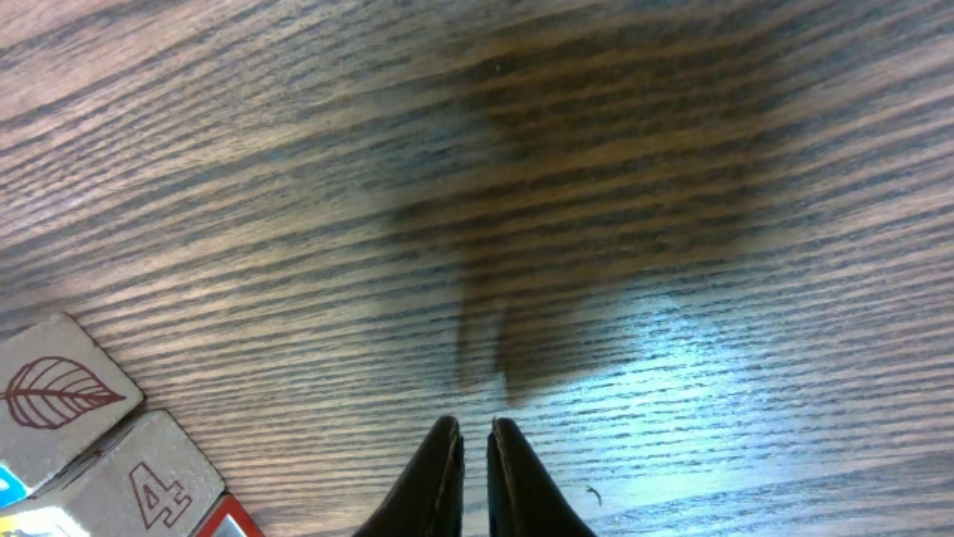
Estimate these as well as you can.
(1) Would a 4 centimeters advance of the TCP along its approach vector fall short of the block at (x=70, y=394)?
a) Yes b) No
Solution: b) No
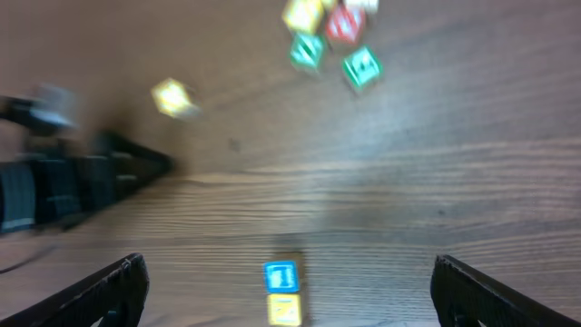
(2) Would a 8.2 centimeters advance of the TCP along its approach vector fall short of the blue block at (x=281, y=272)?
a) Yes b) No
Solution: a) Yes
